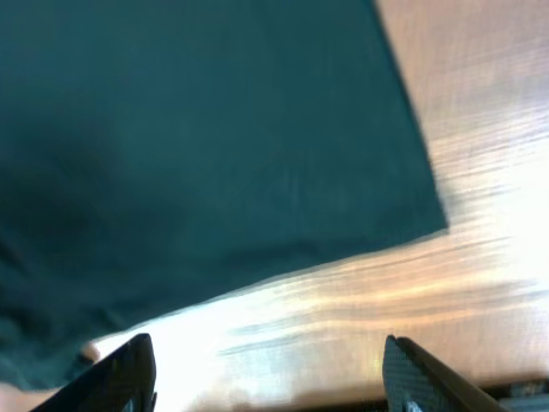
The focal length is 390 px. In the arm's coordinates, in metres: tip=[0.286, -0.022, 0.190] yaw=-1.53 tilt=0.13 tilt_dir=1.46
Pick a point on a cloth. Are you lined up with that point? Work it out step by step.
Cloth: at (165, 152)
Spot straight below the gripper: (315, 150)
Error right in the image ≈ -0.116 m
Error up in the image ≈ -0.006 m
Image right, in the arm's axes = (cos(yaw), sin(yaw)) = (cos(-1.53), sin(-1.53)) = (0.041, -0.999)
Image up, in the arm's axes = (-sin(yaw), cos(yaw)) = (0.999, 0.041)
Move = error right × image right + error up × image up = -0.116 × (0.041, -0.999) + (-0.006) × (0.999, 0.041) = (-0.011, 0.116) m
New position = tip + move = (0.286, -0.022) + (-0.011, 0.116) = (0.275, 0.094) m
Distance to move = √((-0.011)² + 0.116²) = 0.117 m
Lined up (within 0.02 m)? 0.117 ≥ 0.02, so no
